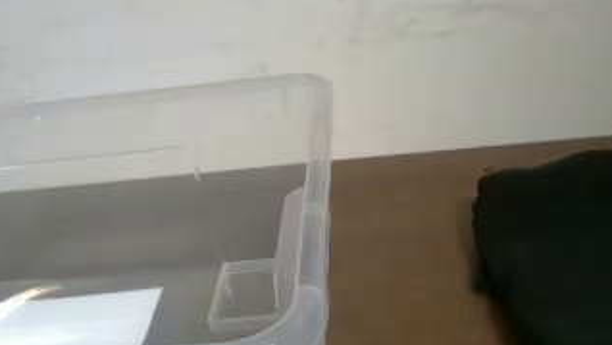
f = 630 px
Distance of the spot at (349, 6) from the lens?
601 millimetres
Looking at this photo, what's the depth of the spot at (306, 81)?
413 millimetres
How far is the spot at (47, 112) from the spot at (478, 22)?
387 millimetres
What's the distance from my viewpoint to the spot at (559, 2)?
578 millimetres
